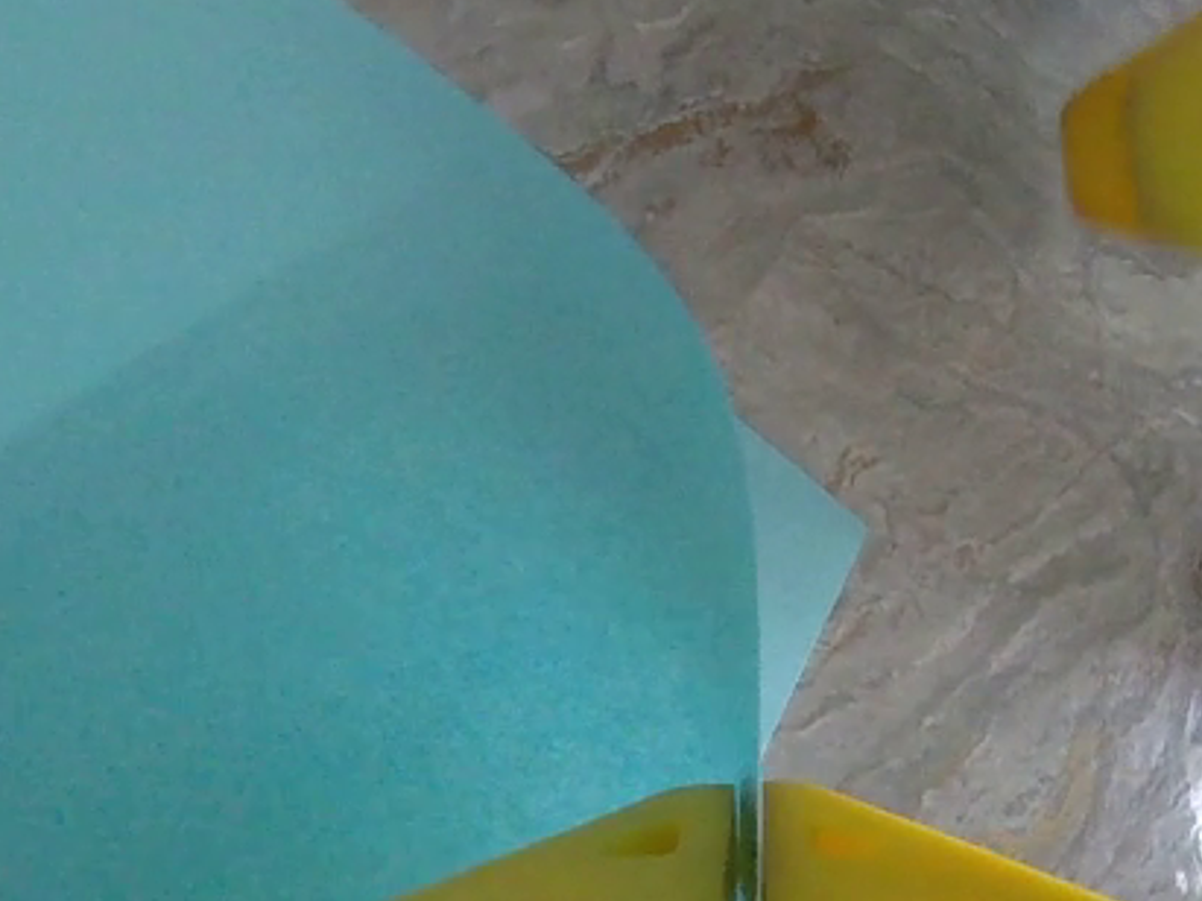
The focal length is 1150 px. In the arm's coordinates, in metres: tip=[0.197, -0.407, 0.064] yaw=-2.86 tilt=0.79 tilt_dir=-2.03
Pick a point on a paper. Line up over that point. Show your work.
Paper: pixel (264, 548)
Spot straight below the gripper: (530, 767)
Gap right in the picture: about -0.029 m
Gap up in the picture: about 0.024 m
Picture right, in the arm's axes = (cos(yaw), sin(yaw)) = (cos(-2.86), sin(-2.86)) = (-0.961, -0.278)
Picture up, in the arm's axes = (-sin(yaw), cos(yaw)) = (0.278, -0.961)
Move = gap right * picture right + gap up * picture up = -0.029 * (-0.961, -0.278) + 0.024 * (0.278, -0.961) = (0.035, -0.015) m
Goal = tip + move = (0.197, -0.407) + (0.035, -0.015) = (0.232, -0.422) m
Length of the move = sqrt(0.035^2 + (-0.015)^2) = 0.038 m
Lined up before moving (within 0.02 m)? 0.038 >= 0.02, so no
